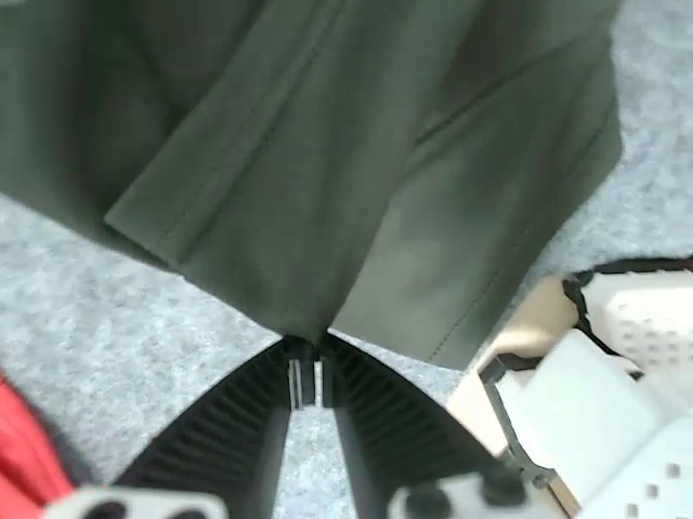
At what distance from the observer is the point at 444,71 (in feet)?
0.45

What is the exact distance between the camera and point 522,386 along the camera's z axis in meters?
0.22

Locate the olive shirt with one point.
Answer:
(324, 173)

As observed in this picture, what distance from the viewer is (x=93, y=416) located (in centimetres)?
18.1

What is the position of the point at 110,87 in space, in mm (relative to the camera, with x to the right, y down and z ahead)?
(-60, -44, 126)

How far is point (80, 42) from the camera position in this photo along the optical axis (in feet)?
0.39

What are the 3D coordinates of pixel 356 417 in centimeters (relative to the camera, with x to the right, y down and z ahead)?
(0.2, 3.2, 10.0)

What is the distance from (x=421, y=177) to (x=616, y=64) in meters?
0.07

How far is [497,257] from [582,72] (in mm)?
65

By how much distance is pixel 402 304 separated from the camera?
17.5 centimetres

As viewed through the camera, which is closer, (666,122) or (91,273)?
(91,273)

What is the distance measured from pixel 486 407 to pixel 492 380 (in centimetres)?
2.0

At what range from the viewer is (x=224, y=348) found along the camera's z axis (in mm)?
179

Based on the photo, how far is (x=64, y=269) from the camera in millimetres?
153

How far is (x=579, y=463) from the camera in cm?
19.5

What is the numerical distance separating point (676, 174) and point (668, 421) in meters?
0.09

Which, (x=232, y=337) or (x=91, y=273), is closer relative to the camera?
(x=91, y=273)

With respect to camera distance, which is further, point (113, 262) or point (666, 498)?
point (666, 498)
